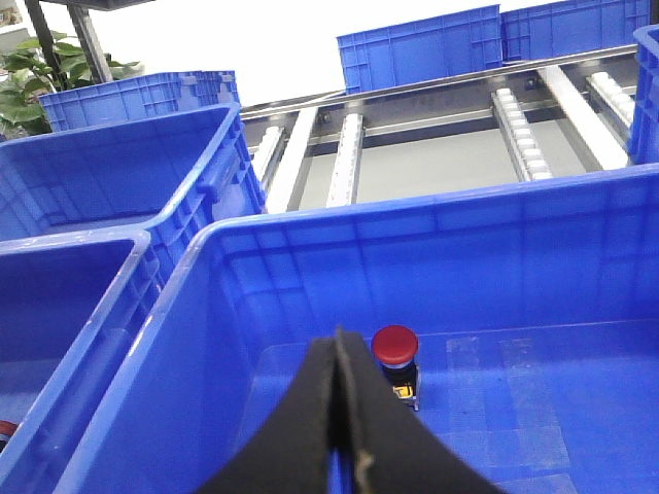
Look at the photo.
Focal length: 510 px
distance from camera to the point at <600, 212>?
0.413 m
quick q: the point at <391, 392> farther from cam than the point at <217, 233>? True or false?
false
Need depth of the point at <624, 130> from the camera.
0.793 m
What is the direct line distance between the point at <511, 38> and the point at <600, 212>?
1.415 m
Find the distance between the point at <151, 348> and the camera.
0.354 m
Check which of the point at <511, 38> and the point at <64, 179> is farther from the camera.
the point at <511, 38>
